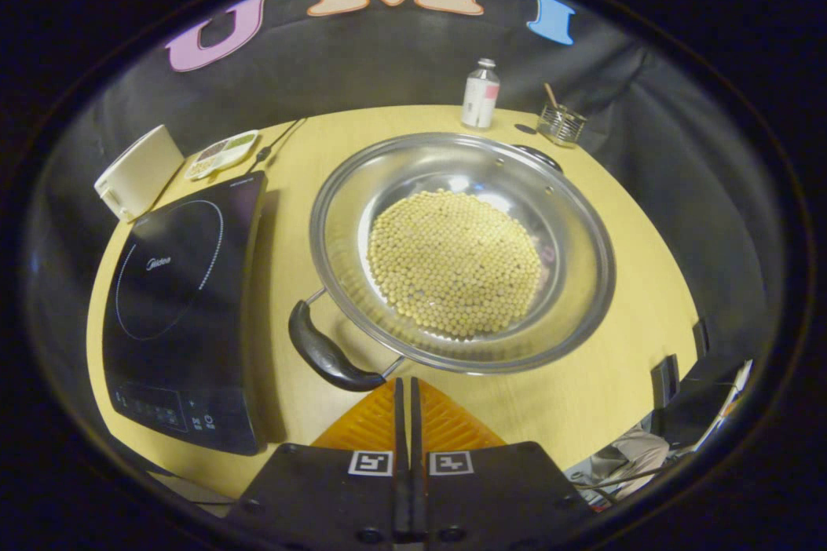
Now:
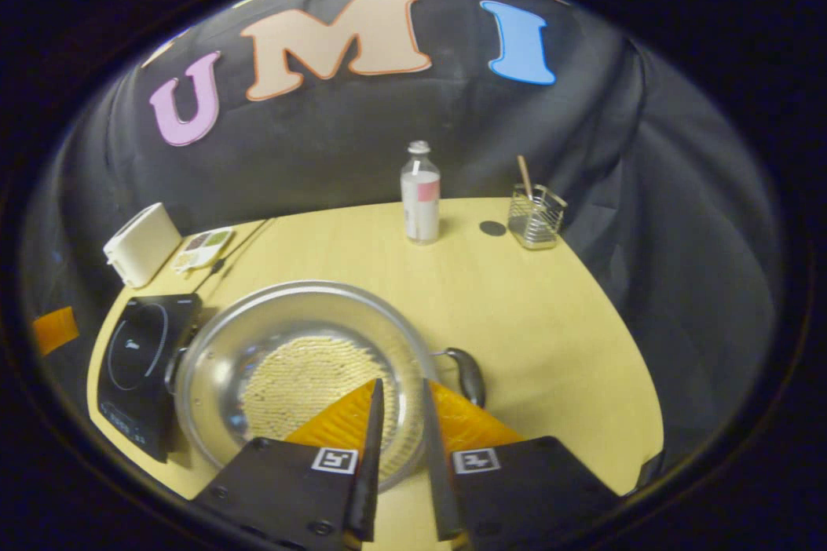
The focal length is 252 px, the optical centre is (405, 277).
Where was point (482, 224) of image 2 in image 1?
[516, 126]
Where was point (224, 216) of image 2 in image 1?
[238, 126]
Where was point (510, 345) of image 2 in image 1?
hidden
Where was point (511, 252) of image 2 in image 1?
[545, 146]
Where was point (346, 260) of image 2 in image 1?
hidden
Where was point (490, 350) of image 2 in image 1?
hidden
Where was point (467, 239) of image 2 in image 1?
[509, 133]
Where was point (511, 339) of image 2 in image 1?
hidden
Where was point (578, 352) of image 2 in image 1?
[615, 218]
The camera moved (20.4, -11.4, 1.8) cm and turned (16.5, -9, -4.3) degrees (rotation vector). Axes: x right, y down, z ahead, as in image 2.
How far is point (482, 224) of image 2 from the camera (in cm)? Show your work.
Match in image 1: (516, 126)
Lens distortion: too large to triangulate
Depth ≈ 48.0 cm
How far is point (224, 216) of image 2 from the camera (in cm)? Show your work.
Match in image 1: (238, 126)
Lens distortion: too large to triangulate
Depth ≈ 53.7 cm
